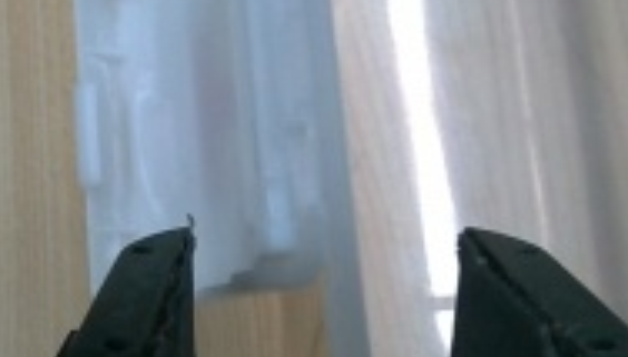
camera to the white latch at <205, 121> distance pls 119 mm.
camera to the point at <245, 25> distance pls 100 mm.
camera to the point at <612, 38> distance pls 206 mm.
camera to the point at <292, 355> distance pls 181 mm.
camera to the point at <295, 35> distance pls 98 mm.
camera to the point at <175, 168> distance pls 123 mm.
